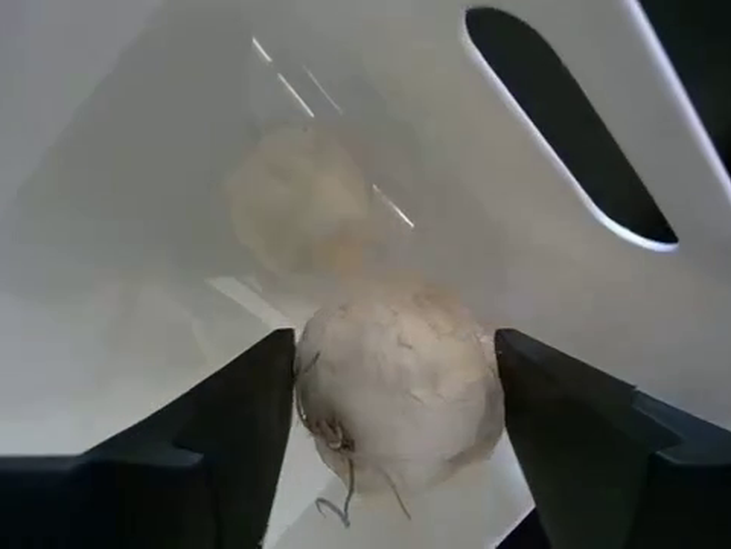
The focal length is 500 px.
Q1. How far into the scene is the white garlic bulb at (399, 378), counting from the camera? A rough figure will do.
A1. 0.09 m

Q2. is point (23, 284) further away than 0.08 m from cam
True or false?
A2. true

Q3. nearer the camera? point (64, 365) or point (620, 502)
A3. point (620, 502)

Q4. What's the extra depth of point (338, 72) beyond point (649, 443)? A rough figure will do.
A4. 0.06 m

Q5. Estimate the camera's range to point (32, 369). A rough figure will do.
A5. 0.12 m

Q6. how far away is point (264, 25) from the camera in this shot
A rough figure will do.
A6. 0.12 m

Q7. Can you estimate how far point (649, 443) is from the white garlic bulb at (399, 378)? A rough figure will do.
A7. 0.04 m

